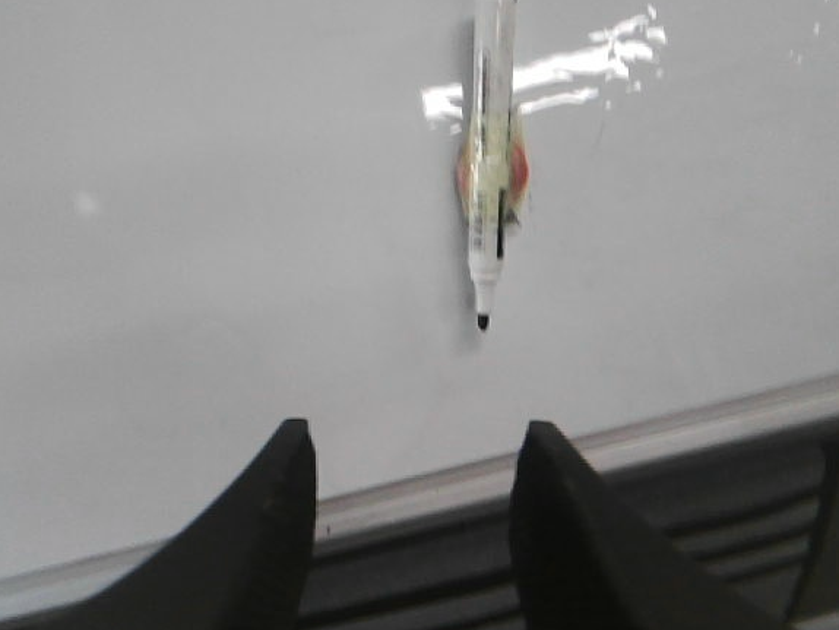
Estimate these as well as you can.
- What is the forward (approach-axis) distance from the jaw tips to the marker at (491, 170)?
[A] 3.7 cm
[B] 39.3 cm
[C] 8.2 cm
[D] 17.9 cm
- D
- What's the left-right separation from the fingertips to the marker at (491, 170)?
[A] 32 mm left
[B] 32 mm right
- B
